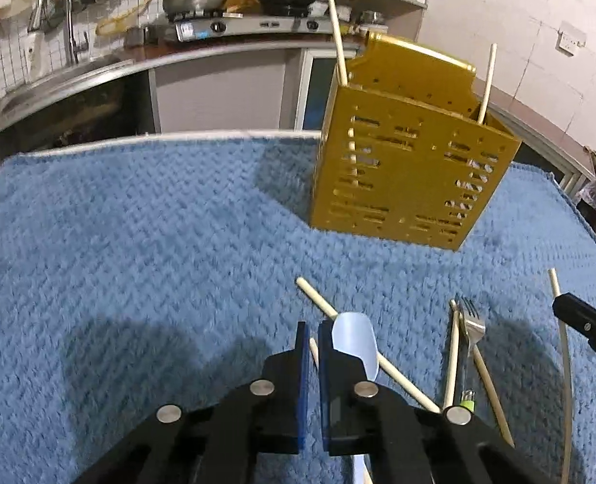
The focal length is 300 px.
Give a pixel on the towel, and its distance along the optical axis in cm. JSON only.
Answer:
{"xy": [120, 250], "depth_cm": 21.7}

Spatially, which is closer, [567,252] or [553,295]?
[553,295]

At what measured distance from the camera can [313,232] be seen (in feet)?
0.845

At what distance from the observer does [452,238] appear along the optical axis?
0.254 m

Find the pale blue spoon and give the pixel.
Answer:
(354, 341)

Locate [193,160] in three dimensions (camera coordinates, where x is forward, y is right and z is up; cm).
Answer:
(31.2, -11.7, 9.3)

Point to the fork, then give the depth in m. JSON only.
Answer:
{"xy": [472, 331], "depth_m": 0.190}

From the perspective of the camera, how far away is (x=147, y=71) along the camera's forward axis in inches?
27.13

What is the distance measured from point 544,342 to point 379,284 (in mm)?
184

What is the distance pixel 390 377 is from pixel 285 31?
118.2cm

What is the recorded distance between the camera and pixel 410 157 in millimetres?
201

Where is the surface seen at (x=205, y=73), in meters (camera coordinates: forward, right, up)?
(0.861, -0.316, 0.574)

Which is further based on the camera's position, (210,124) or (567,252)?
(210,124)

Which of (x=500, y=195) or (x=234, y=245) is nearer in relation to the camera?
(x=234, y=245)

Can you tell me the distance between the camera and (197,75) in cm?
84.7

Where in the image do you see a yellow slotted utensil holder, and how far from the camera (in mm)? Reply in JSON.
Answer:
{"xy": [409, 163], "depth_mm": 205}

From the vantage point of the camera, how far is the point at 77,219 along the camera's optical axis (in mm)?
233

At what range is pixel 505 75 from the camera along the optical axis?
1.082 metres

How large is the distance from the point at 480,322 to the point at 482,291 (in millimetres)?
50

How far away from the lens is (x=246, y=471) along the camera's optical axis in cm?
4.8

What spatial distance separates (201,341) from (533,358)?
27.4 centimetres
